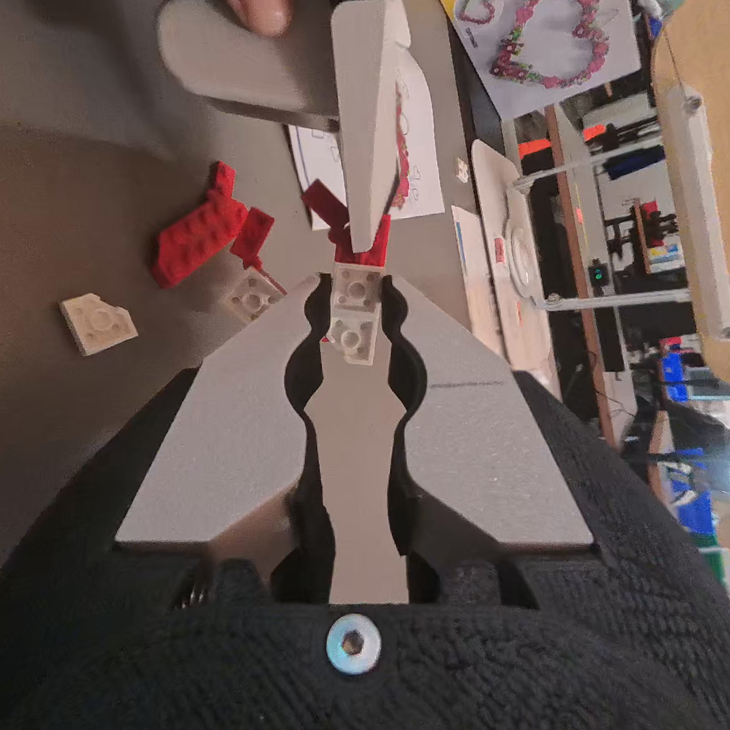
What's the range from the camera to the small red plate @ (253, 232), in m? About 0.154 m.
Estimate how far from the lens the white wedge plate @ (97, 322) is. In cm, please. Approximately 13.3 cm.
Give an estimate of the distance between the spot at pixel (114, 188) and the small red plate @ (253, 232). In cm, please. ~4.5 cm
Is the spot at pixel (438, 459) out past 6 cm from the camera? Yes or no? Yes
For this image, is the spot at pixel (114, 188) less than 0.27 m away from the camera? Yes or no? Yes
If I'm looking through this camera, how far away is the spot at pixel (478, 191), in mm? Around 420 mm.
